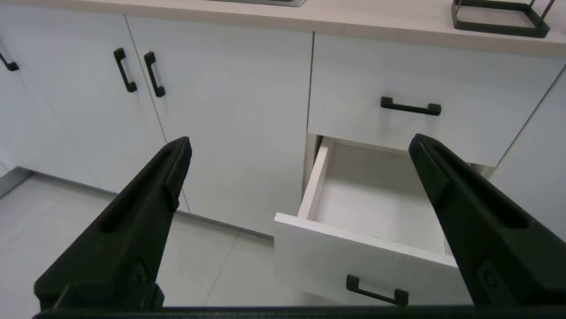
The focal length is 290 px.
Operator: distance from camera to the spot at x=200, y=197? [cm] Leave out the unit.
Robot: 89.1
Operator: Please tell me the depth of the spot at x=225, y=169 as seen from the camera. [cm] Leave out the unit.
Robot: 77.6
Operator: The spot at x=354, y=247 and the spot at x=333, y=101: which of them is farther from the lens?
Robot: spot at x=333, y=101
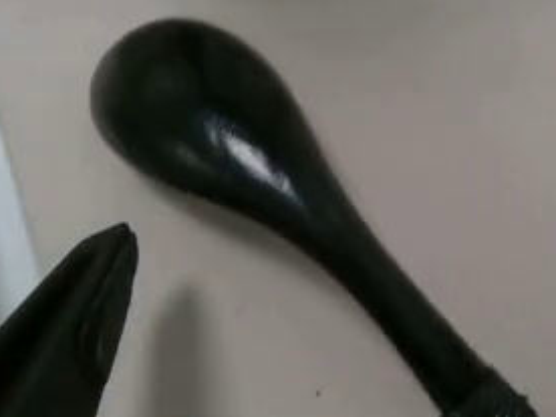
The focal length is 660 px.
Operator: distance from camera to the spot at x=365, y=160? [cm] Leave out the unit.
Robot: 15.4
Operator: Please tell me the depth of the spot at x=488, y=125 as seen from the camera. [cm] Leave out the unit.
Robot: 15.6
